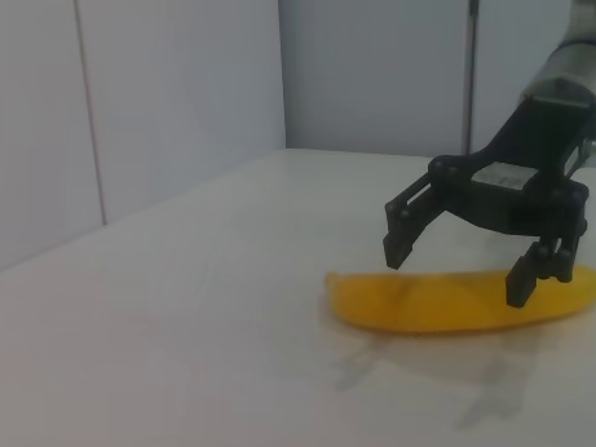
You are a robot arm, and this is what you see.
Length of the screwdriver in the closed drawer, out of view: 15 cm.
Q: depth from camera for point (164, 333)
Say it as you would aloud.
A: fifty-one centimetres
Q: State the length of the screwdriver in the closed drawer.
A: 15 cm
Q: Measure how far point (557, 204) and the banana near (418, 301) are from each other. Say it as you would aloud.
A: twelve centimetres
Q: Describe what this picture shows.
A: A dark robotic gripper reaches over a yellow-orange, elongated object lying on a pale surface, with light panelled walls behind it.
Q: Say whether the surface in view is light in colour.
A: Yes, the surface is light in colour.
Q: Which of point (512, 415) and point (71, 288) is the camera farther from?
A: point (71, 288)
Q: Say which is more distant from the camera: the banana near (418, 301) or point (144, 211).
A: point (144, 211)
